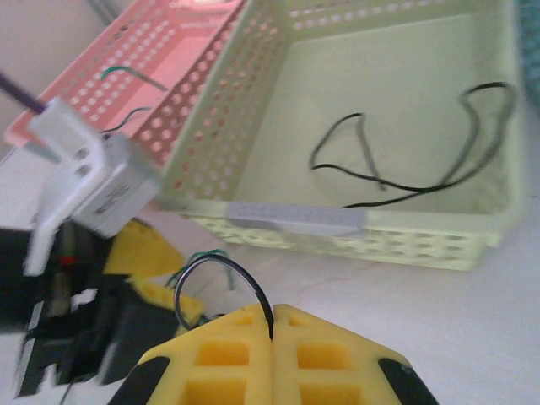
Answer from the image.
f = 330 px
Question: Find the real distance, not the image one, between the pink basket at (143, 93) and the spot at (24, 272).
[A] 20 centimeters
[B] 36 centimeters
[C] 64 centimeters
Answer: B

Question: More than 29 centimeters between the camera and the pink basket at (143, 93)?
[A] Yes
[B] No
Answer: A

Question: What's the camera depth reading for the spot at (24, 272)?
[A] 8 centimeters
[B] 16 centimeters
Answer: B

Question: What's the z-distance of the spot at (432, 377) from the camera?
[A] 6 centimeters
[B] 13 centimeters
[C] 9 centimeters
[D] 18 centimeters
Answer: D

Question: For the spot at (482, 201) and the spot at (72, 380), how much farther from the camera is the first?
[A] 6 centimeters
[B] 3 centimeters
Answer: B

Question: I want to know how far the spot at (126, 116) is from the camera.
[A] 206 centimeters
[B] 96 centimeters
[C] 441 centimeters
[D] 45 centimeters
Answer: D

Question: how much further is the spot at (242, 145) than the spot at (397, 267) from the cam
[A] 25 centimeters
[B] 9 centimeters
[C] 15 centimeters
[D] 5 centimeters
Answer: B

Question: Roughly how far is the spot at (242, 145) from the spot at (432, 377) in the actual scene?
[A] 15 centimeters
[B] 23 centimeters
[C] 7 centimeters
[D] 10 centimeters
Answer: B

